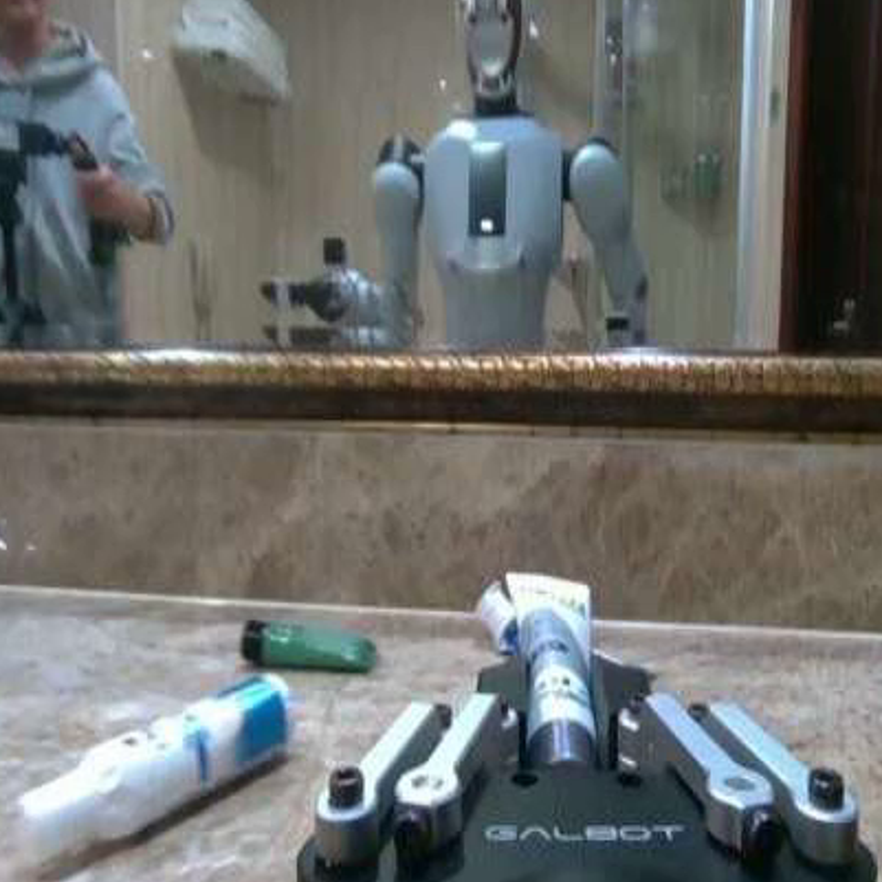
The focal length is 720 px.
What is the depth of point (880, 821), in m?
0.38
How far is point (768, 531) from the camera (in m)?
0.60
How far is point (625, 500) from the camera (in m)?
0.62
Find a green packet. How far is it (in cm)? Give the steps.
Pixel: (313, 647)
Endpoints: (243, 643), (374, 650)
Size in pixels = sqrt((374 - 243)^2 + (650 - 643)^2) = 131 px
Physical size ≈ 9.9 cm
Depth = focal length * physical size / size in pixels = 720 * 9.9 / 131 = 54.4 cm
